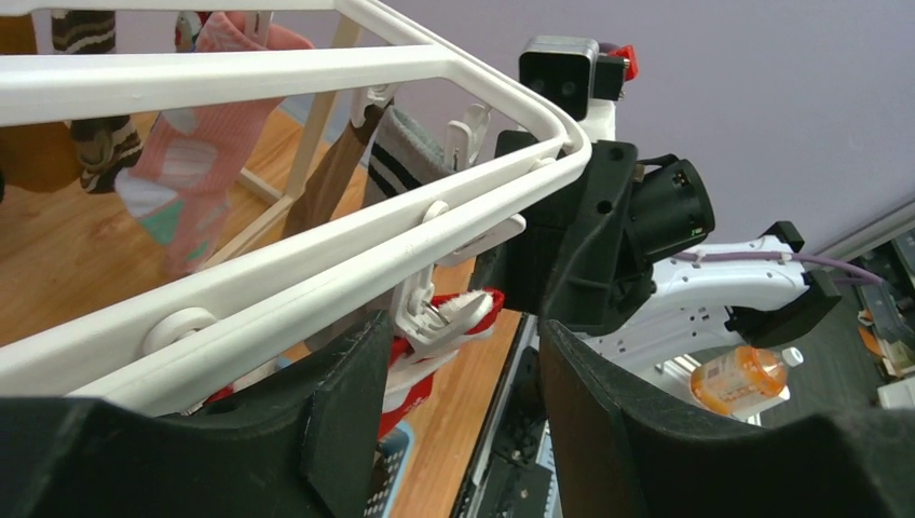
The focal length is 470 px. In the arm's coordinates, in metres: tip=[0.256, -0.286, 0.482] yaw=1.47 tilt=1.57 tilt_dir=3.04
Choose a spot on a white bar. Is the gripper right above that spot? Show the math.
White bar: pixel (135, 76)
Where the gripper would land: below the image
Gap right in the image ≈ -0.109 m
Gap up in the image ≈ 0.037 m
Image right, in the arm's axes = (cos(yaw), sin(yaw)) = (cos(1.47), sin(1.47)) = (0.101, 0.995)
Image up, in the arm's axes = (-sin(yaw), cos(yaw)) = (-0.995, 0.101)
Move = gap right · image right + gap up · image up = -0.109 · (0.101, 0.995) + 0.037 · (-0.995, 0.101) = (-0.048, -0.105) m
Target = tip + move = (0.256, -0.286) + (-0.048, -0.105) = (0.208, -0.391) m
Distance to move = √((-0.048)² + (-0.105)²) = 0.115 m
Lined up (within 0.02 m)? 0.115 ≥ 0.02, so no
